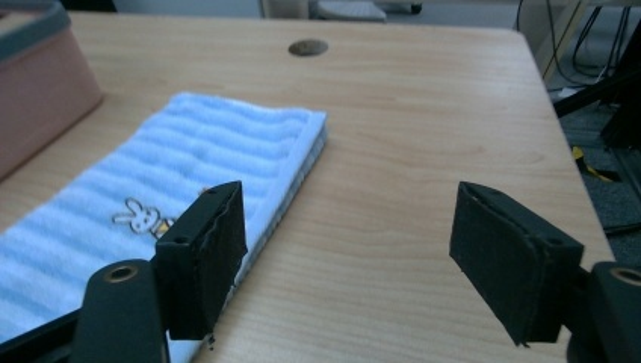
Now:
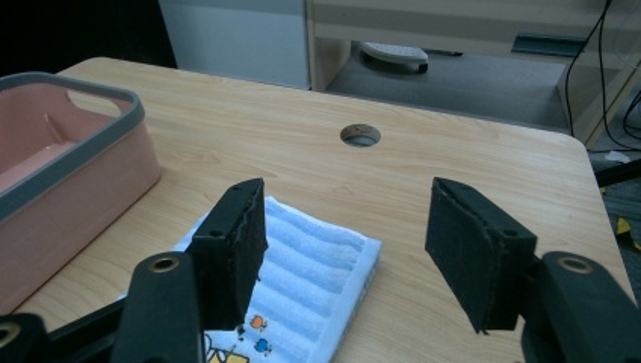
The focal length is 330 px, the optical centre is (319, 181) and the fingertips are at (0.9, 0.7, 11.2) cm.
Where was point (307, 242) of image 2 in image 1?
[254, 127]
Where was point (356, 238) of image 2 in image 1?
[302, 113]
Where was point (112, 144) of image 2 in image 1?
[36, 47]
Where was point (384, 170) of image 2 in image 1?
[333, 71]
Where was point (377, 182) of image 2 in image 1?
[326, 81]
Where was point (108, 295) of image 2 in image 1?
[49, 198]
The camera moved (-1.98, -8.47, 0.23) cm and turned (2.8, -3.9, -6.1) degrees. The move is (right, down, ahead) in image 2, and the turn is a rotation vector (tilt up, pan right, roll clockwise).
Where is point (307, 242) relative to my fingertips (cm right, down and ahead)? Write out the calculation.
Same point in image 1: (254, 127)
Lens distortion: small
Corrected for the turn = (254, 127) rotated by (-2.8, 3.9, 6.1) degrees = (283, 139)
Disparity in y = 139 - 242 = -103 px
Pixels from centre = 139 - 181 = -42 px
Depth = (focal length * move down - pixels from centre * move ahead) / disparity = (330 * (-8.47) - (-42) * 0.23) / (-103) = (-2795.1 - (-9.66)) / (-103) = -2785.44 / (-103) = 27.0 cm
Right of the camera = (x - centre x) * depth / focal length = (307 - 319) * 27.0 / 330 = -1.0 cm
Down from the camera = (y - centre y) * depth / focal length = (242 - 181) * 27.0 / 330 = 5.0 cm
From the fingertips = (right, down, depth) - fingertips = (-1.0, 5.0, 27.0) - (0.9, 0.7, 11.2) = (-1.9, 4.3, 15.8) cm
Between the fingers? no
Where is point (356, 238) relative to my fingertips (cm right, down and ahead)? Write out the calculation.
Same point in image 1: (302, 113)
Lens distortion: small
Corrected for the turn = (302, 113) rotated by (-2.8, 3.9, 6.1) degrees = (331, 129)
Disparity in y = 129 - 238 = -109 px
Pixels from centre = 129 - 181 = -52 px
Depth = (focal length * move down - pixels from centre * move ahead) / disparity = (330 * (-8.47) - (-52) * 0.23) / (-109) = (-2795.1 - (-11.96)) / (-109) = -2783.14 / (-109) = 25.5 cm
Right of the camera = (x - centre x) * depth / focal length = (356 - 319) * 25.5 / 330 = 2.9 cm
Down from the camera = (y - centre y) * depth / focal length = (238 - 181) * 25.5 / 330 = 4.4 cm
From the fingertips = (right, down, depth) - fingertips = (2.9, 4.4, 25.5) - (0.9, 0.7, 11.2) = (2.0, 3.7, 14.3) cm
Between the fingers? no
